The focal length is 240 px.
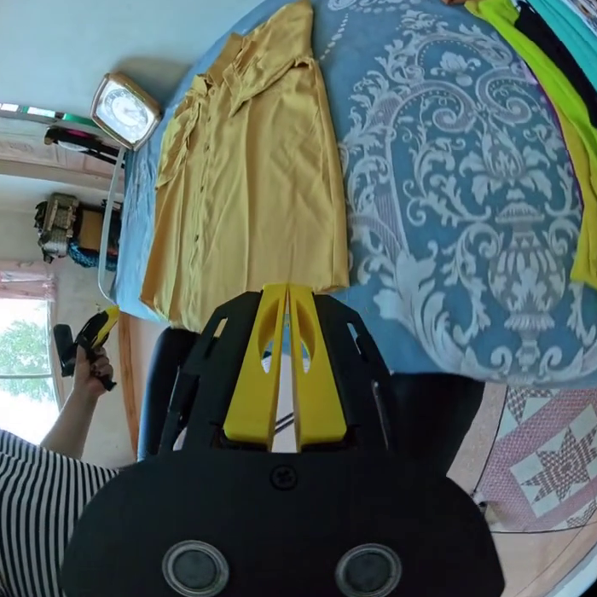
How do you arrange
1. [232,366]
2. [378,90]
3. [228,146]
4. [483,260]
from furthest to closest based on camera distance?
[228,146], [378,90], [483,260], [232,366]

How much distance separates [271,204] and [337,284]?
165mm

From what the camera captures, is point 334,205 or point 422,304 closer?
point 422,304

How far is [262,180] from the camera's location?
0.347 metres

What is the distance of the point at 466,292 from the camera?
7.02 inches

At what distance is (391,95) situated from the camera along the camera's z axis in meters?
0.218

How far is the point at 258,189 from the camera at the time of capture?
0.349m

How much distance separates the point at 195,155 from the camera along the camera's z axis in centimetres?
51.1

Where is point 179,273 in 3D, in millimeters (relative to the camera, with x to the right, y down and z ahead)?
(-269, -57, 500)

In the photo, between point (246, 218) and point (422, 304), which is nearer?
point (422, 304)

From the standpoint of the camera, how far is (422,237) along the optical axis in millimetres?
205

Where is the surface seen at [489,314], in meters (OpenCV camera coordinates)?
(0.161, 0.014, 0.164)

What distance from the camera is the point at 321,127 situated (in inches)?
10.94

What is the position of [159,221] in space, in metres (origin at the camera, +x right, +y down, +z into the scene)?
(-0.379, -0.212, 0.571)

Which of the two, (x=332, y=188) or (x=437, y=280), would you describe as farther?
(x=332, y=188)

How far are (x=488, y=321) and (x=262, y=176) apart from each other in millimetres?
352

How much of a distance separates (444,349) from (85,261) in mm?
3370

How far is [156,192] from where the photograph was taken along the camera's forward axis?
0.650m

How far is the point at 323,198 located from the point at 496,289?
210 mm

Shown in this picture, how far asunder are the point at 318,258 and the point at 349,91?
243mm

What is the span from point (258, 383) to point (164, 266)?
1.966 ft

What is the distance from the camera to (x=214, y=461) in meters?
0.046

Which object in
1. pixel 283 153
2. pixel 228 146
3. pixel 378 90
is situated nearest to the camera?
pixel 378 90
